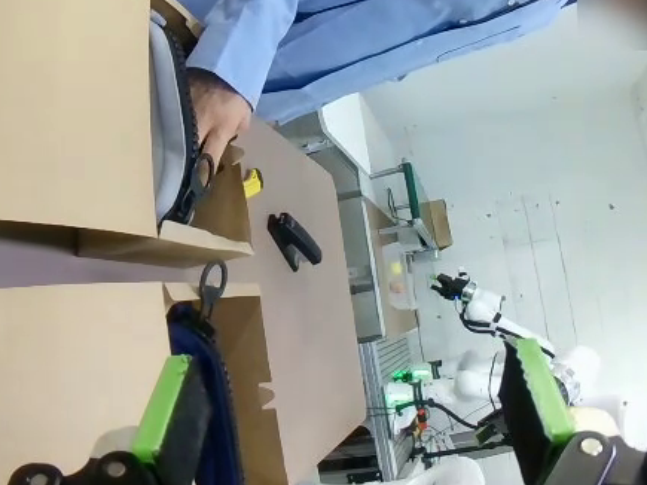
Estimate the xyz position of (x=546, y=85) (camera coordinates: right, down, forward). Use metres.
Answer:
(1.586, -1.107, 3.505)

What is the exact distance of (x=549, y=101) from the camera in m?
3.711

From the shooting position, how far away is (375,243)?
221.6 cm

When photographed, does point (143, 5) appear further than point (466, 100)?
No

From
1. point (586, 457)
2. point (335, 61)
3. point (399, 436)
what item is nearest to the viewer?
point (586, 457)

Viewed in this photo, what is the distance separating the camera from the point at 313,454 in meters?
0.835

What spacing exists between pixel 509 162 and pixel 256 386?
3.545 metres

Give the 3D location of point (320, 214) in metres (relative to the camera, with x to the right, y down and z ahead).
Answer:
(-0.006, -0.057, 1.118)

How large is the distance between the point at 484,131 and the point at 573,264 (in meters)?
1.173

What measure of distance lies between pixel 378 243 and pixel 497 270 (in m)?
1.704

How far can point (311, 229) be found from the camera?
1.045 meters

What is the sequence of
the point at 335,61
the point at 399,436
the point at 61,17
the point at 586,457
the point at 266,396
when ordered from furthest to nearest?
the point at 399,436
the point at 335,61
the point at 266,396
the point at 61,17
the point at 586,457

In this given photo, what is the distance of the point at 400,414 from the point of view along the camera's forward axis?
2184 millimetres

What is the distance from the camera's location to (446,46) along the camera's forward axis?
2.632 ft

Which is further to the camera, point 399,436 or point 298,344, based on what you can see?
point 399,436

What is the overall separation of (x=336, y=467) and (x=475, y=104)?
8.787 feet

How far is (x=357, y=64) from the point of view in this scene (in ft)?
2.676

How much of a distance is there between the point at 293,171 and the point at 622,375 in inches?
131.76

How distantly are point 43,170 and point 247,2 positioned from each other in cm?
33.1

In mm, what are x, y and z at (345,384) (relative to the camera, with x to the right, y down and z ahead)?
(44, 290, 1075)

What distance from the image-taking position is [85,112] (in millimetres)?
340

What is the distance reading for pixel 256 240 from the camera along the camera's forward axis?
2.577ft

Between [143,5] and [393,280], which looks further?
[393,280]
